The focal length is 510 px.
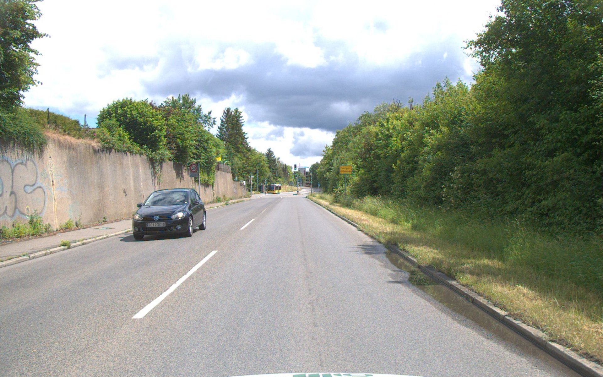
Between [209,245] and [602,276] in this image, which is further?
[209,245]

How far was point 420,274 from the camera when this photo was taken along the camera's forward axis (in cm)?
987

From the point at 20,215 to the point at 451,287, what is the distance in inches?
527

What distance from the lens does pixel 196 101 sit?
156 ft

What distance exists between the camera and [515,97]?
48.3 feet

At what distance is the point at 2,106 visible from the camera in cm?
1458

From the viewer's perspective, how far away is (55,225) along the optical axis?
57.9 feet

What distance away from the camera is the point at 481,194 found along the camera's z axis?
17.5 metres

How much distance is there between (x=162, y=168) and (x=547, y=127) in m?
25.7

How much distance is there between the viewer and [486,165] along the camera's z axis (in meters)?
15.8

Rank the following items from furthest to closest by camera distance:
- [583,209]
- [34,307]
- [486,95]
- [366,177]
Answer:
[366,177] > [486,95] > [583,209] > [34,307]

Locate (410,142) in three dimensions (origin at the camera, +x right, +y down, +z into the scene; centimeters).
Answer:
(651, -260, 3186)

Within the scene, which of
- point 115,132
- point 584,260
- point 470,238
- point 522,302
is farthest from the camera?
point 115,132

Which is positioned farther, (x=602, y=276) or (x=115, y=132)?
(x=115, y=132)

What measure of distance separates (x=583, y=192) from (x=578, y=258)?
4062mm

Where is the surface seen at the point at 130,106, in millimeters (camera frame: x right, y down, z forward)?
(-10579, -4539, 30449)

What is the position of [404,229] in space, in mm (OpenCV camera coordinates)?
(3294, 1419, 17075)

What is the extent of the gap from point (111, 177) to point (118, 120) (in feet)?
24.6

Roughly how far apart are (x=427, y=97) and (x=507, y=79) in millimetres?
15817

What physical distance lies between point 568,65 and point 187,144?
29.3 metres

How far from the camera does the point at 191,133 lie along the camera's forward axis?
127ft

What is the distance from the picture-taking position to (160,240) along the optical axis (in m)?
15.0

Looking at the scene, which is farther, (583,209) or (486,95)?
(486,95)
